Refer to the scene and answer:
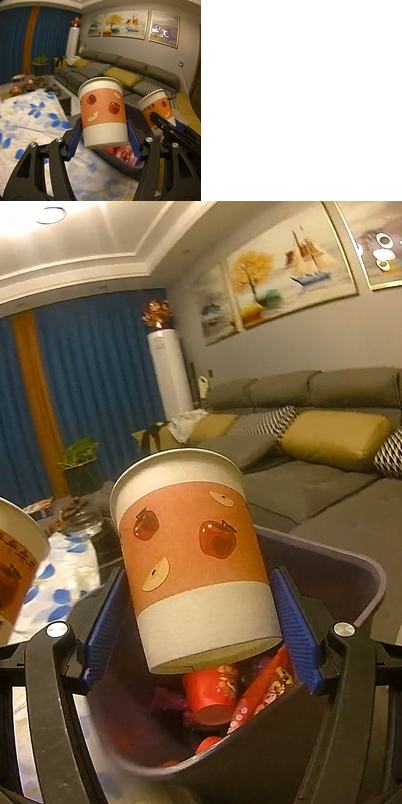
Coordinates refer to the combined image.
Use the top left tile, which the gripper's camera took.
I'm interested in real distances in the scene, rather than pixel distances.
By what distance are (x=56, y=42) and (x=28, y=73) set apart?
54.59 inches

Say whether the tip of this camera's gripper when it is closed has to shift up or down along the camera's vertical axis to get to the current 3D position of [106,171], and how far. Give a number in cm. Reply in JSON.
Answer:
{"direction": "down", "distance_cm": 13.9}

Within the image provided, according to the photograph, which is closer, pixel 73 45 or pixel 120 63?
pixel 120 63

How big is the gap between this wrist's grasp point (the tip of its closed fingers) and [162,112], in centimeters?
10.7

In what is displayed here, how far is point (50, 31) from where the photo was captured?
6.830ft

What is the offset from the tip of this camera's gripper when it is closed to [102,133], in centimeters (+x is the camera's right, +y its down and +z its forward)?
(-0.4, -0.1, -4.5)

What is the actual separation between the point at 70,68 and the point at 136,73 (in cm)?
148.2

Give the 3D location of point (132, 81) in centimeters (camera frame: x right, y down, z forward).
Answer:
(52.3, -30.5, 146.0)

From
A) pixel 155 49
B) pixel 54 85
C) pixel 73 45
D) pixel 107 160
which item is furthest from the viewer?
pixel 73 45

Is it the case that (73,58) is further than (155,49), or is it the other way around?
(73,58)

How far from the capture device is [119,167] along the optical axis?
0.576 ft

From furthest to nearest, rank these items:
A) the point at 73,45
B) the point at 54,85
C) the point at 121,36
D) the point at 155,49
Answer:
1. the point at 73,45
2. the point at 121,36
3. the point at 155,49
4. the point at 54,85

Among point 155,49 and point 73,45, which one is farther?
point 73,45

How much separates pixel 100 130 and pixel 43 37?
3.337 m

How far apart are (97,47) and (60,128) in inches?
105.07

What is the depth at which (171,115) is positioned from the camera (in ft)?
0.459

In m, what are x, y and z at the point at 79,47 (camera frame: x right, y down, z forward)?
(-0.759, -1.886, 2.916)

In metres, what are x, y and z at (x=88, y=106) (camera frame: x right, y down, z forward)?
(-0.013, 0.006, 0.104)

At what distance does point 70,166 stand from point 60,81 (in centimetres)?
236.2

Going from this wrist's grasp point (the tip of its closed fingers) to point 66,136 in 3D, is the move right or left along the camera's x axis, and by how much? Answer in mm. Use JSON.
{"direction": "left", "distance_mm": 38}

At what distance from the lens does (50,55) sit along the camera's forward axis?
2.546 metres

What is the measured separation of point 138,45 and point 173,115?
1734 millimetres

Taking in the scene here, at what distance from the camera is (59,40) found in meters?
2.504

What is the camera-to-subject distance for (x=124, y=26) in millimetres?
1659

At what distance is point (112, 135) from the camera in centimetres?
8.5

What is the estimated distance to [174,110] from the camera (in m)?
0.536

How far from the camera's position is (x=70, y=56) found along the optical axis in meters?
2.462
